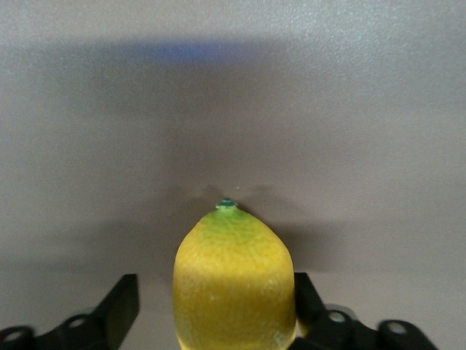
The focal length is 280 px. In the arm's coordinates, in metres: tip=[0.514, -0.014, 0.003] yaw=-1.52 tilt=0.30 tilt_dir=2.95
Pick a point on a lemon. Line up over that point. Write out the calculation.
Lemon: at (233, 281)
Going straight down, the gripper lands at: (217, 270)
Gap right in the image ≈ 0.013 m
Gap up in the image ≈ 0.035 m (as if seen from straight overhead; perspective puts the point's pixel below the landing spot)
Image right, in the arm's axes = (cos(yaw), sin(yaw)) = (cos(-1.52), sin(-1.52)) = (0.051, -0.999)
Image up, in the arm's axes = (-sin(yaw), cos(yaw)) = (0.999, 0.051)
Move = gap right · image right + gap up · image up = 0.013 · (0.051, -0.999) + 0.035 · (0.999, 0.051) = (0.036, -0.011) m
Target = tip + move = (0.514, -0.014) + (0.036, -0.011) = (0.550, -0.025) m
Distance to move = √(0.036² + (-0.011)²) = 0.038 m
Lined up before moving (within 0.02 m)? 0.038 ≥ 0.02, so no
